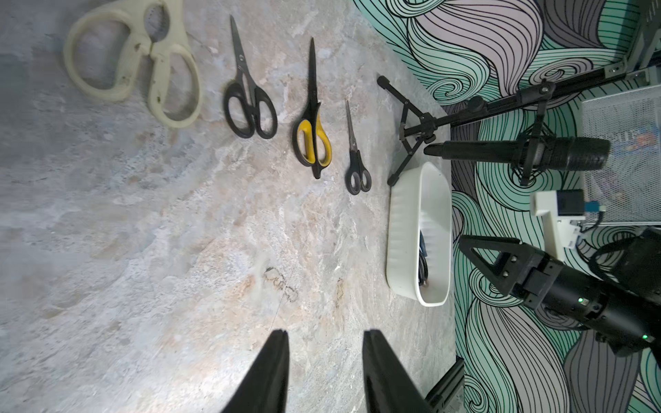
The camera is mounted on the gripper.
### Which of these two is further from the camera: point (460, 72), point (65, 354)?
point (460, 72)

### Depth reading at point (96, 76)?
16.6 centimetres

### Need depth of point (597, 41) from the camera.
50.9 centimetres

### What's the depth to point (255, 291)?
24.3 centimetres

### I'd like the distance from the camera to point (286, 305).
27.0 centimetres

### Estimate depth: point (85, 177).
15.9 centimetres

